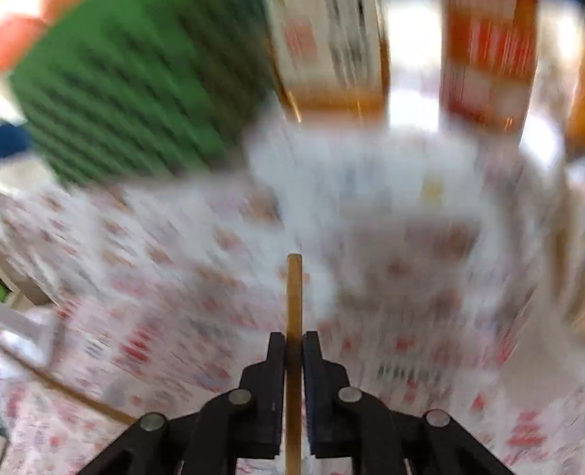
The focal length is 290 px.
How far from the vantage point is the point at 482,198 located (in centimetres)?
13.7

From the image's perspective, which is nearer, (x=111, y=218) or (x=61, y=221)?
(x=111, y=218)

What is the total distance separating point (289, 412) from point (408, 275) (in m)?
0.14

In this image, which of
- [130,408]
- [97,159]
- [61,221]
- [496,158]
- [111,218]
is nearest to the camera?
[496,158]

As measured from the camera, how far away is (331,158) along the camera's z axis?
15.0 centimetres

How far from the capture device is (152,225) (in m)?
0.23

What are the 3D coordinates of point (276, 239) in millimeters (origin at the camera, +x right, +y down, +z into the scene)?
(-11, 2, 208)

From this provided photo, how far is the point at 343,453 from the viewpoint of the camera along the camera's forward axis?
2.42 inches

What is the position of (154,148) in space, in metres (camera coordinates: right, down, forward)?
(-0.076, -0.052, 0.142)

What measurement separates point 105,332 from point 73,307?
109 mm

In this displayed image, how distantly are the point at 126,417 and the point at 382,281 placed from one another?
0.24m

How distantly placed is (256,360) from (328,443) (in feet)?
0.51

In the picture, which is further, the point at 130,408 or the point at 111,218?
the point at 111,218

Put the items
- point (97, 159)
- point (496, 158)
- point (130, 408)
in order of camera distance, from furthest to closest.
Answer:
point (130, 408) → point (97, 159) → point (496, 158)

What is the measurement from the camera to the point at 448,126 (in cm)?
13.8

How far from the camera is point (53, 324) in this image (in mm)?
246

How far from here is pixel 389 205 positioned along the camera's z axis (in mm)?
161

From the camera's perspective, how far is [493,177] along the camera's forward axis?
4.97 inches

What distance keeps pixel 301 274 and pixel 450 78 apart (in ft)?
0.51

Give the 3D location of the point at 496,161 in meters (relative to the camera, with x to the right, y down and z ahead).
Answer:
(0.108, -0.044, 0.120)

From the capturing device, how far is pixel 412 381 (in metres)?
0.17

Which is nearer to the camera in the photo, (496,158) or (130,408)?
(496,158)

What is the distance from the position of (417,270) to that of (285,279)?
0.11m
